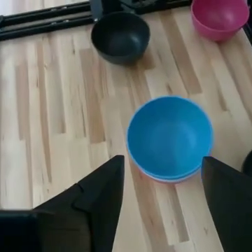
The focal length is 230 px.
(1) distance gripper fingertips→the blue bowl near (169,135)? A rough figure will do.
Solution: 13in
